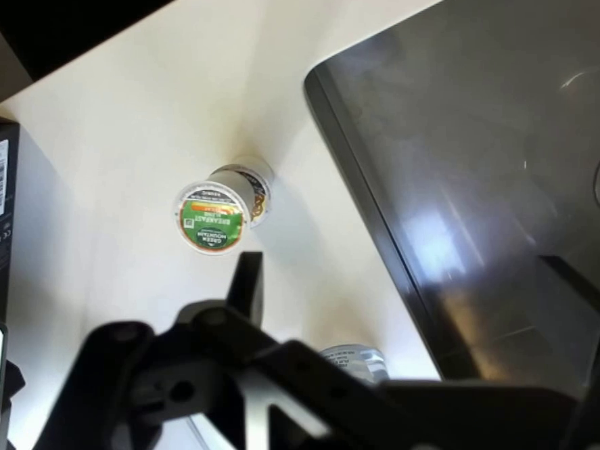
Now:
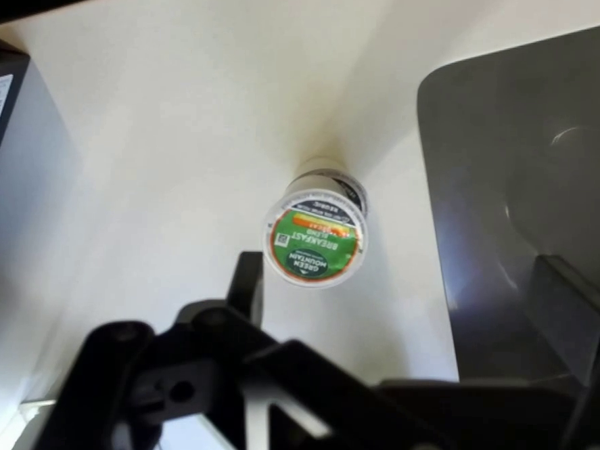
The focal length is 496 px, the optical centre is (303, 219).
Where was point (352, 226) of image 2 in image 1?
[234, 204]
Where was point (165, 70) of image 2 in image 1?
[112, 113]
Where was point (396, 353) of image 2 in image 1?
[351, 306]
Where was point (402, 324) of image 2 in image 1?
[347, 281]
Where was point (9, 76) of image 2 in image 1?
[5, 141]
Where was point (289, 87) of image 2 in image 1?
[204, 106]
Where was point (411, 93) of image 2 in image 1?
[298, 90]
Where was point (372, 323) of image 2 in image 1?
[323, 284]
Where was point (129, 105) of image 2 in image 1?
[94, 144]
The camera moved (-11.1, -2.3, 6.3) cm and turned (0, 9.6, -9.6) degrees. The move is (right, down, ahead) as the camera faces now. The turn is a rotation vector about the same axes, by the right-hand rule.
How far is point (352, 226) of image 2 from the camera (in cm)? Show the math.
Same point in image 1: (234, 204)
Lens distortion: small
Corrected for the turn = (234, 204) rotated by (0, -9.6, 9.6) degrees = (151, 185)
Parallax in x = 151 - 352 = -201 px
Pixels from centre = 151 - 303 = -152 px
Depth = (focal length · move right - pixels from centre · move ahead) / parallax = (496 · (-11.1) - (-152) · 6.3) / (-201) = (-5505.6 - (-957.6)) / (-201) = -4548 / (-201) = 22.6 cm
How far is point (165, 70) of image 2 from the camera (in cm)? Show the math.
Same point in image 1: (112, 113)
Lens distortion: small
Corrected for the turn = (112, 113) rotated by (0, -9.6, 9.6) degrees = (32, 64)
Parallax in x = 32 - 165 = -133 px
Pixels from centre = 32 - 303 = -271 px
Depth = (focal length · move right - pixels from centre · move ahead) / parallax = (496 · (-11.1) - (-271) · 6.3) / (-133) = (-5505.6 - (-1707.3)) / (-133) = -3798.3 / (-133) = 28.6 cm
